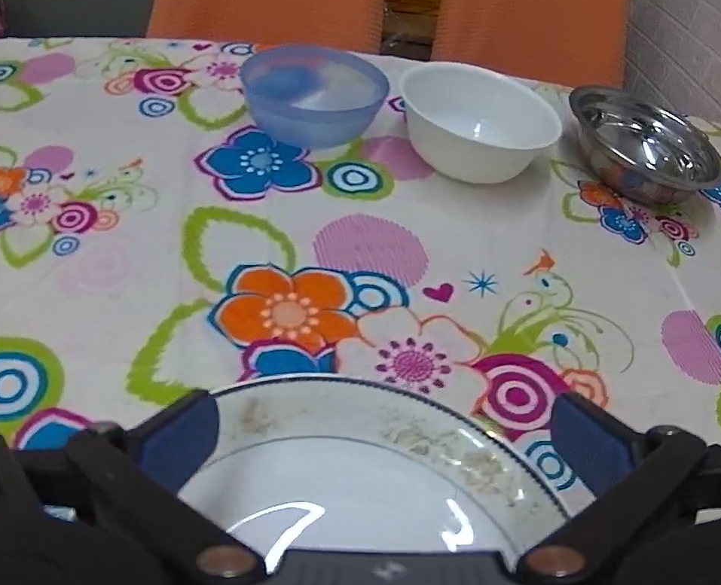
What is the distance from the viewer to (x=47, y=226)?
0.280 m

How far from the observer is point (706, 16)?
0.815m

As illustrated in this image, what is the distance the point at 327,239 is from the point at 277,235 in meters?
0.028

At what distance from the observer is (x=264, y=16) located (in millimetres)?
795

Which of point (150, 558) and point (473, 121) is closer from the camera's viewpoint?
point (150, 558)

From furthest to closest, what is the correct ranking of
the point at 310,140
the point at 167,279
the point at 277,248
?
the point at 310,140
the point at 277,248
the point at 167,279

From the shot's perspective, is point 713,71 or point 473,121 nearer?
point 473,121

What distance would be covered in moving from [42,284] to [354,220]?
0.586 ft

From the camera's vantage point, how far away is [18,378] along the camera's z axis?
0.711 feet

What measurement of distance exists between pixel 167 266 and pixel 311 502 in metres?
0.152

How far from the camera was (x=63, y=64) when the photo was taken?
400 millimetres

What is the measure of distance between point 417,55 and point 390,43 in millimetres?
62

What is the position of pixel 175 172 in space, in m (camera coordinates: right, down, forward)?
(-0.115, -0.072, 0.327)

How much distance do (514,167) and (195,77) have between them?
0.256m

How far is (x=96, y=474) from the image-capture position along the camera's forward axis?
0.081 metres

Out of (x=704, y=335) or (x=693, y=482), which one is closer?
(x=693, y=482)

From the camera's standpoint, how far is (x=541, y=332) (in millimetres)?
288

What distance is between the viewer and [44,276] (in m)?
0.256

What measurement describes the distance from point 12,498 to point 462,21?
935 mm

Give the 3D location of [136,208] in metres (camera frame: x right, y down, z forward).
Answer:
(-0.129, -0.047, 0.302)

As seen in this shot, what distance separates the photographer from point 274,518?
176mm

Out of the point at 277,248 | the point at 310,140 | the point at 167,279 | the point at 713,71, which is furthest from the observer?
the point at 713,71

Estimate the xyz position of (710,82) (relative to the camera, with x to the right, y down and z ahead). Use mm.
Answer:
(637, -379, 826)
